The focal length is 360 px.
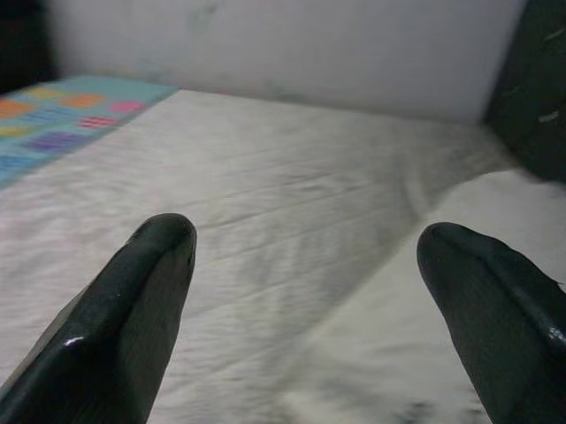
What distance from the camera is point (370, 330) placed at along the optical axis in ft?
1.317

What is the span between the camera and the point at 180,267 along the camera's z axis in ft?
0.289

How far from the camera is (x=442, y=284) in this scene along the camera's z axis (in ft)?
0.305

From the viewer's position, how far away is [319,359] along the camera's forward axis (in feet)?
1.339

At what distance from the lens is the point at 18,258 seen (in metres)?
0.609

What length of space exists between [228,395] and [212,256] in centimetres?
25.9

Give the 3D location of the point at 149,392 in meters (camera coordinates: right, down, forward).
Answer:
(-0.028, 0.038, 0.075)

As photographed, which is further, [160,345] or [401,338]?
[401,338]

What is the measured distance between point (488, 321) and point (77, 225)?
761 millimetres

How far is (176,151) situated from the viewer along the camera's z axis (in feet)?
3.242

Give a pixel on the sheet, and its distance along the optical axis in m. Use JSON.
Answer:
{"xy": [266, 203], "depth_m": 0.801}

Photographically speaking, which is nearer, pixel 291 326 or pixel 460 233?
pixel 460 233

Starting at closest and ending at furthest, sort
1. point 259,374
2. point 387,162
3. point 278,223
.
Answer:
point 259,374, point 278,223, point 387,162

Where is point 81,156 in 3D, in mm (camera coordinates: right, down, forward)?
(-528, -139, 932)

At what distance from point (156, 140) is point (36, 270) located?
54.0cm

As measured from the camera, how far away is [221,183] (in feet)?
2.828

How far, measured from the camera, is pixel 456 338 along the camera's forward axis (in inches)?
3.48

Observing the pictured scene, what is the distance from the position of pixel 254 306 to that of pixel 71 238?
373mm
